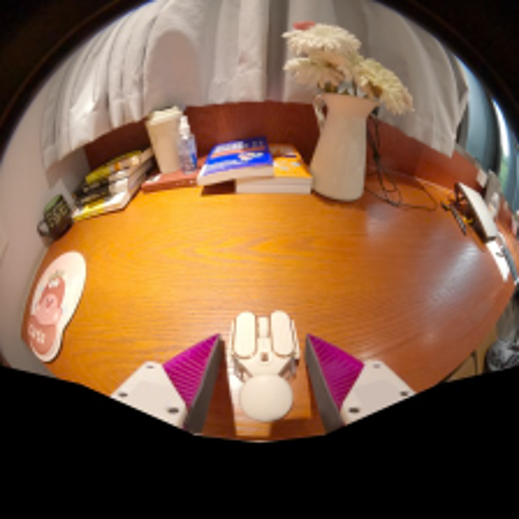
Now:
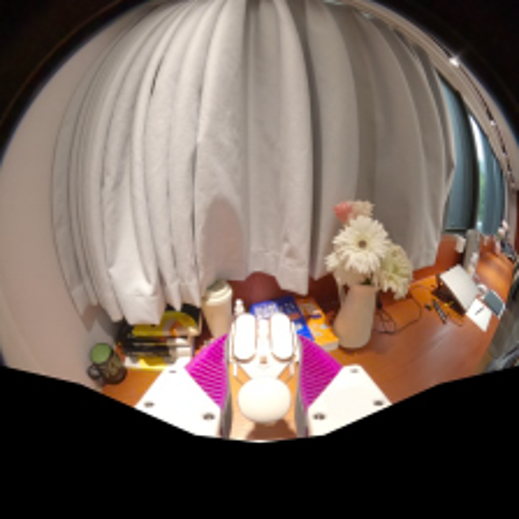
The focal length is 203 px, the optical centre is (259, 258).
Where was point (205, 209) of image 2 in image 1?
[155, 39]
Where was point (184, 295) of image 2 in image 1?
[125, 112]
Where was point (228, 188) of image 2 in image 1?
[181, 25]
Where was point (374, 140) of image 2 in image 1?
out of view
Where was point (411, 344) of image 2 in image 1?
[422, 227]
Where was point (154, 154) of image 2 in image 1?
out of view
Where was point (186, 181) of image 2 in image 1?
out of view
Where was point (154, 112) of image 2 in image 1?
out of view
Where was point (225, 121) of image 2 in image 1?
out of view
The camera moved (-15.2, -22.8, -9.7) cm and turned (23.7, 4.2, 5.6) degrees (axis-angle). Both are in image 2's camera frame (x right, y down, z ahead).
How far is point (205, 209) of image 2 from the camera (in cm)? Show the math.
Match in image 1: (155, 39)
Lens distortion: too large to triangulate
Depth ≈ 36.6 cm
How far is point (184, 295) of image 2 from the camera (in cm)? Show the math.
Match in image 1: (125, 112)
Lens distortion: too large to triangulate
Depth ≈ 41.7 cm
